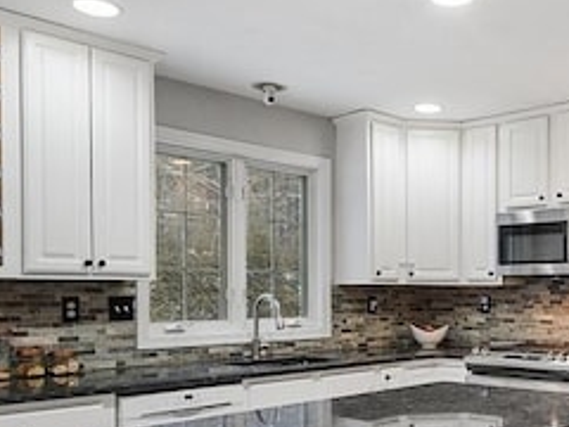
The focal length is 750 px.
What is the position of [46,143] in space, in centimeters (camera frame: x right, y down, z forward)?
(-95, -27, 349)

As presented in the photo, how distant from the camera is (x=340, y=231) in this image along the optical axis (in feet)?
15.9

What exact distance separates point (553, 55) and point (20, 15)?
2.29 metres

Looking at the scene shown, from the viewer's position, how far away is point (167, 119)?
14.0 ft

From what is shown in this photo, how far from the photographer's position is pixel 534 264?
430cm

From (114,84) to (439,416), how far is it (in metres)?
2.25

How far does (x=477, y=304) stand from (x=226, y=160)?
6.40 ft

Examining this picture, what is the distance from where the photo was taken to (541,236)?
4.29m

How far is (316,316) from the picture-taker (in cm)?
479

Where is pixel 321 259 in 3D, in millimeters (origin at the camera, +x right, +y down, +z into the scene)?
(247, 296, 4821)

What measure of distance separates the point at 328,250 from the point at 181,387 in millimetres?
1675

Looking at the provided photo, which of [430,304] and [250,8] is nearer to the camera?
[250,8]

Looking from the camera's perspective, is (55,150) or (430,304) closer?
(55,150)

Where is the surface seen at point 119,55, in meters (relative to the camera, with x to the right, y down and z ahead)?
(-0.70, -0.69, 3.72)

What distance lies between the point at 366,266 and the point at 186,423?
252 centimetres

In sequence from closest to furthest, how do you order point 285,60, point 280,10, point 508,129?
point 280,10 → point 285,60 → point 508,129

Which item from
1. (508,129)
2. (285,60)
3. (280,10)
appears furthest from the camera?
(508,129)

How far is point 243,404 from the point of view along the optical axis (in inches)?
144

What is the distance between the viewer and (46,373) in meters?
3.58

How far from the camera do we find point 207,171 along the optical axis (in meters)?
4.52

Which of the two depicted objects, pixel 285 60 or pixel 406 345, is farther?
pixel 406 345

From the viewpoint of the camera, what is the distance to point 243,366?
13.0ft

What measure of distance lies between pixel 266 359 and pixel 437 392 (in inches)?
71.3
